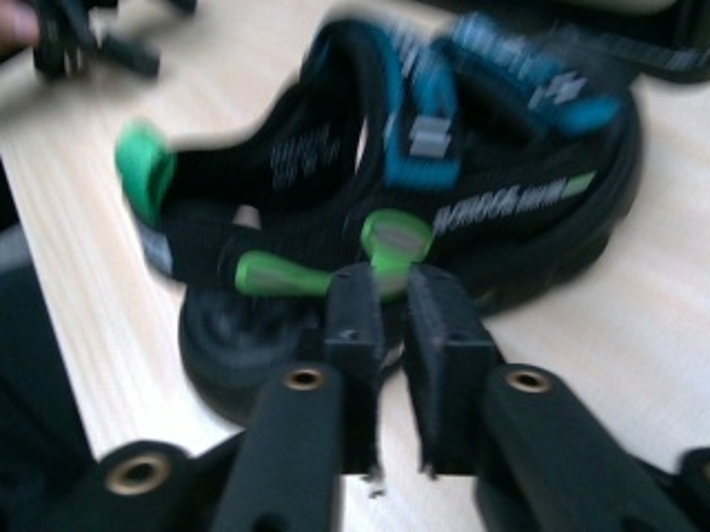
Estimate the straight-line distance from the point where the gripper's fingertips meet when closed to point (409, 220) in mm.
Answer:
29

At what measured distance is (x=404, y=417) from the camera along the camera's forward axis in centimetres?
15.8

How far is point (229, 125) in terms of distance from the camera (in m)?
0.30

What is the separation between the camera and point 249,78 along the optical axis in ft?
1.07

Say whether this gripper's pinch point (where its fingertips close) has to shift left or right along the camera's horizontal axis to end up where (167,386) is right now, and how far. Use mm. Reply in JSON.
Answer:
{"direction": "left", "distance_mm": 81}

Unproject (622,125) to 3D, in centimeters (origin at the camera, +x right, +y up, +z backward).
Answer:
(8.3, 4.4, -15.1)

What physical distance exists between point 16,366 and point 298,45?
0.29m

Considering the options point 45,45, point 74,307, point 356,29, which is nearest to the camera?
point 356,29

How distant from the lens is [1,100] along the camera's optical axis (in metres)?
0.45

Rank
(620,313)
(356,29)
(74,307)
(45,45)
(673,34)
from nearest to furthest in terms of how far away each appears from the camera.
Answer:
(356,29) < (620,313) < (673,34) < (74,307) < (45,45)

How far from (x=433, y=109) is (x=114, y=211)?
0.736ft

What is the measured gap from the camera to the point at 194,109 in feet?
1.06

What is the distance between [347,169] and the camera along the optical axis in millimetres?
168

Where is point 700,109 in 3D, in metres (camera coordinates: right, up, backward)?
(0.139, 0.063, -0.198)

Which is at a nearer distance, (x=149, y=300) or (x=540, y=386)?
(x=540, y=386)

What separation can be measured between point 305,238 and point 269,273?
1.4cm

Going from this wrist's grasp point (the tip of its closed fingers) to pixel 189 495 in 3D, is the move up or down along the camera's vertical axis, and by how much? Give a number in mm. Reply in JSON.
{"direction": "down", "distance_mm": 20}

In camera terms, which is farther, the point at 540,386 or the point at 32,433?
the point at 32,433

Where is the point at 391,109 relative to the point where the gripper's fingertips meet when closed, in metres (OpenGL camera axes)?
(0.004, 0.046, -0.009)

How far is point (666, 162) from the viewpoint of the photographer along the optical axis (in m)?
0.19

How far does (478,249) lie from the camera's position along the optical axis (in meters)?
0.15

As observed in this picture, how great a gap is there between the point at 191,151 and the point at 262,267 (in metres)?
0.04

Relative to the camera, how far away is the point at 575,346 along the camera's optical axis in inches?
6.19

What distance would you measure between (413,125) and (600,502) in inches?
3.70

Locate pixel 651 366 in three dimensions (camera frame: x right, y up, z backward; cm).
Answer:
(8.9, -3.0, -14.7)

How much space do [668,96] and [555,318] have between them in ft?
0.39
